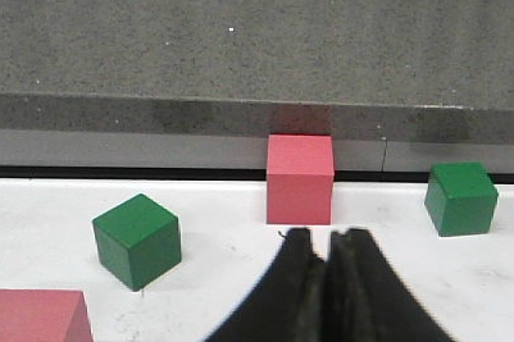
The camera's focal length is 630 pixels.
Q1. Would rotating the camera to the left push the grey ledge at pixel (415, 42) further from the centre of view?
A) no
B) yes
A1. B

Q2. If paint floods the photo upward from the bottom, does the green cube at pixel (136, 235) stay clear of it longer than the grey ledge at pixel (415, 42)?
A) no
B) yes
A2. A

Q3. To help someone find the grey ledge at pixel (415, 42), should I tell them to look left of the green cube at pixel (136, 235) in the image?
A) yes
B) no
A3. B

